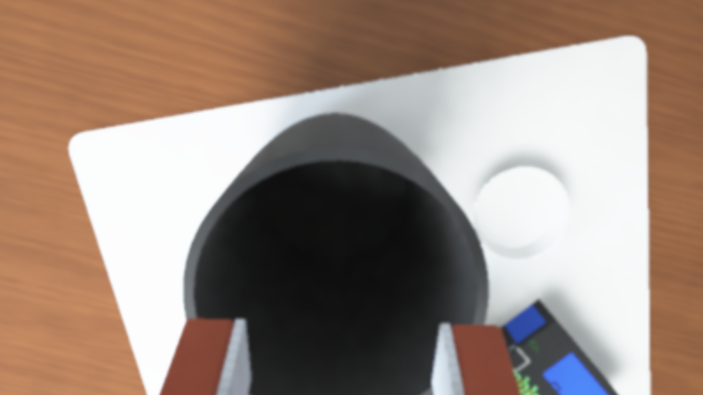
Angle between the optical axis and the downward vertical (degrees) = 14 degrees
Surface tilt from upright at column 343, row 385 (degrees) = 0 degrees
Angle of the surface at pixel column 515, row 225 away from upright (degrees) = 90 degrees
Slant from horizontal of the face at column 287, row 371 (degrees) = 90 degrees
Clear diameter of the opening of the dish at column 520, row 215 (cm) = 5.0 cm
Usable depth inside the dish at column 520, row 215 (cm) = 1.0 cm
